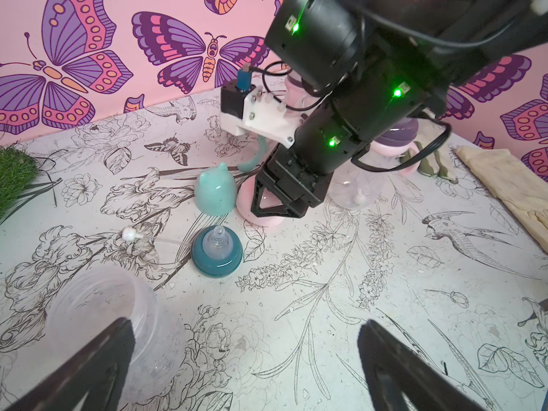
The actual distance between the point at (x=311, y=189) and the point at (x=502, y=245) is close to 37 centimeters.
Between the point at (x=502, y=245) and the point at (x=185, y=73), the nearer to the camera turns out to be the point at (x=502, y=245).
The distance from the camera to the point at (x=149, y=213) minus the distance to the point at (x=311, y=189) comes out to 9 centimeters.
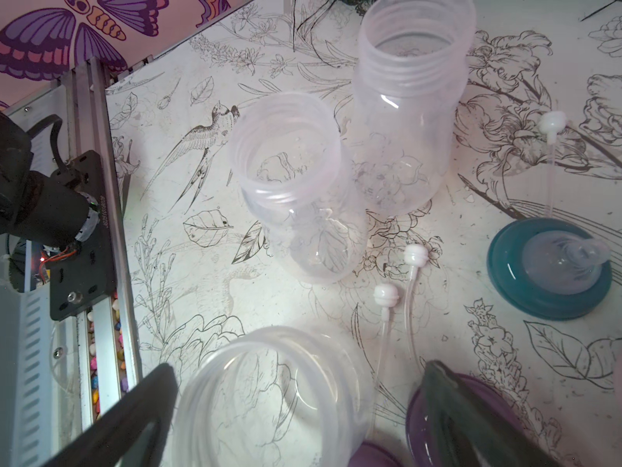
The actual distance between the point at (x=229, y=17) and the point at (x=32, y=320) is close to 46 centimeters.
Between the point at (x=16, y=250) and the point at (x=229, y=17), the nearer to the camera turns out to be the point at (x=16, y=250).
